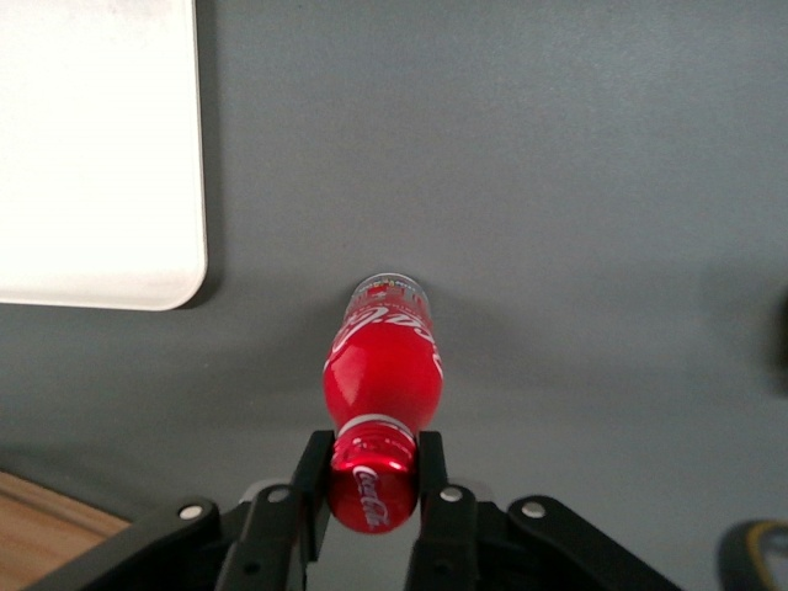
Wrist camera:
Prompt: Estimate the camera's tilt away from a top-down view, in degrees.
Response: 14

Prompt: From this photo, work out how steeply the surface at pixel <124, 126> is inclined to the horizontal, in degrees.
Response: 1

